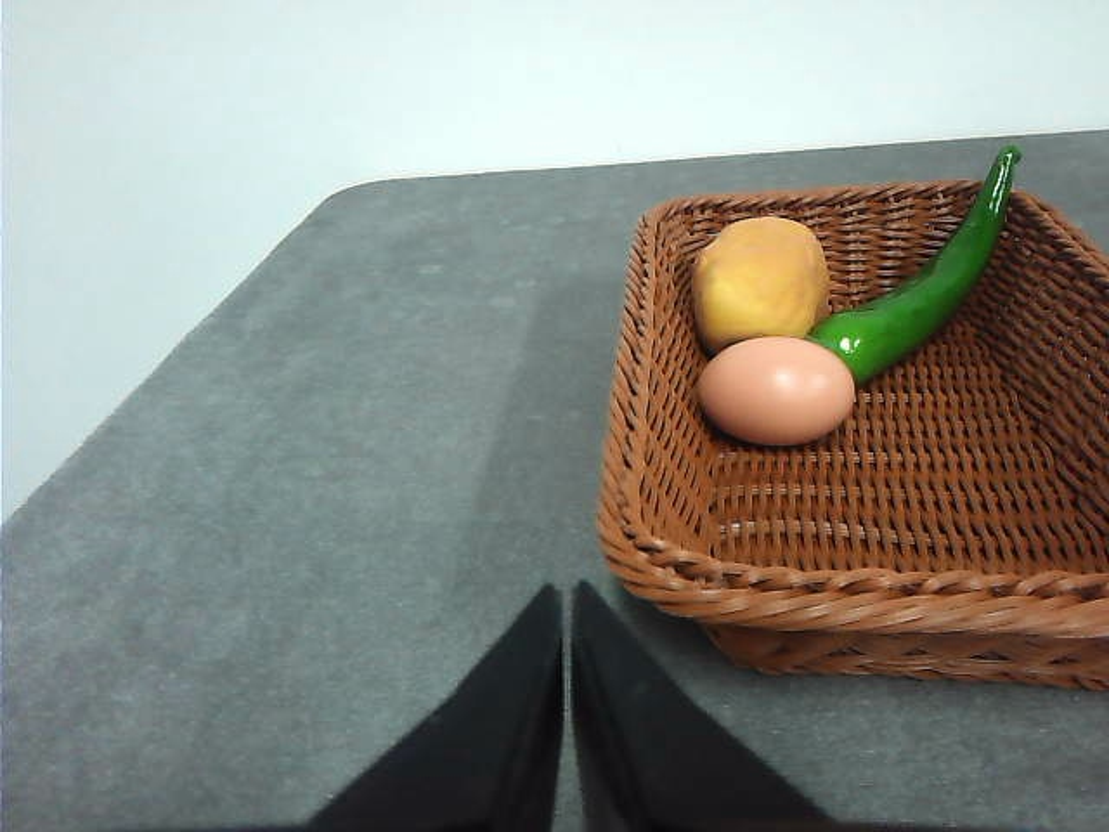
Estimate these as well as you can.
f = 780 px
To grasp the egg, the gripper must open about 5.9 cm.
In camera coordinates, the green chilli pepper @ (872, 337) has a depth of 33.5 cm.
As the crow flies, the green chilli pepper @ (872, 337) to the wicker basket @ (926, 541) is 9.9 cm.
